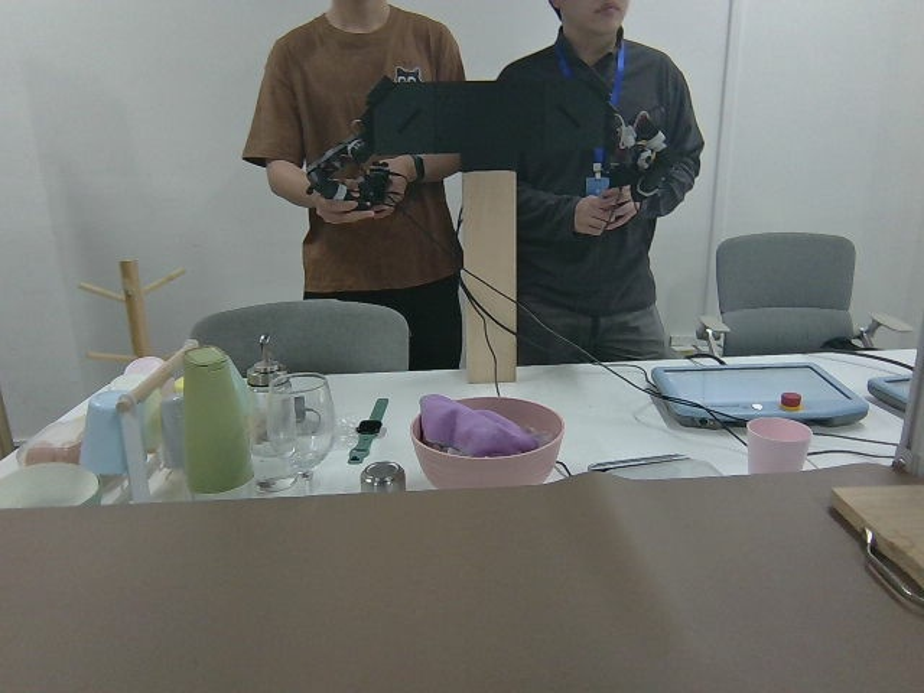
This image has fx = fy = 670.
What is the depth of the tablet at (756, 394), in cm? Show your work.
True size ≈ 29.2 cm
Endpoints: (667, 395), (854, 393)
Apparent size = √((854 - 667)² + (395 - 393)²) = 187 px
Depth = focal length · true size / apparent size = 670 · 29.2 / 187 = 104.6 cm
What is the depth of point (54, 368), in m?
2.53
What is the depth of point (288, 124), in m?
1.53
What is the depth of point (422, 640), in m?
0.48
